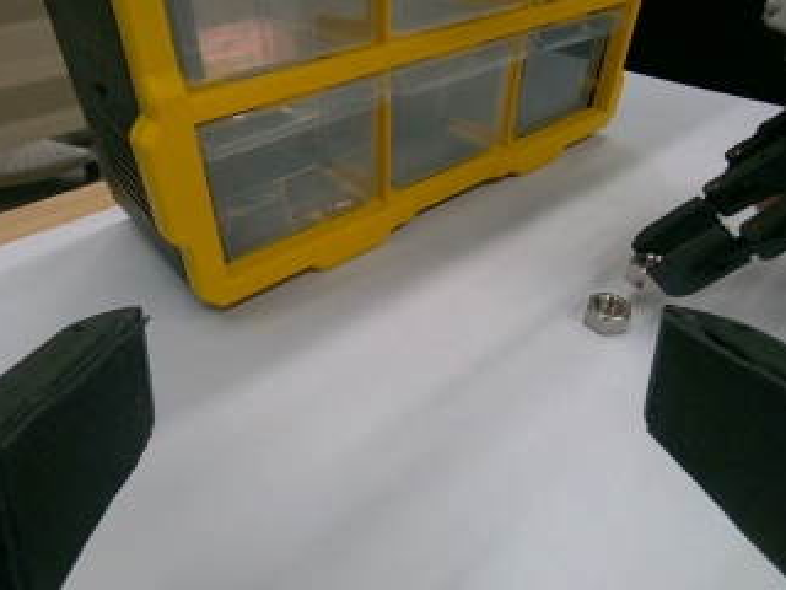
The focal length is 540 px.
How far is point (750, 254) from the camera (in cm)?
24.5
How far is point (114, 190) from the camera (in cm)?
35.6
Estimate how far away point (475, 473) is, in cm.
21.9
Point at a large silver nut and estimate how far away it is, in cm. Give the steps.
Location: (607, 313)
Edges: (589, 308), (631, 322)
Size in pixels = √((631 - 589)² + (322 - 308)²) = 44 px
Actual size ≈ 2.1 cm
Depth = focal length × actual size / size in pixels = 540 × 2.1 / 44 = 25.8 cm
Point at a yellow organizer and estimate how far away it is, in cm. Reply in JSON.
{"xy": [295, 116], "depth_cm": 26.7}
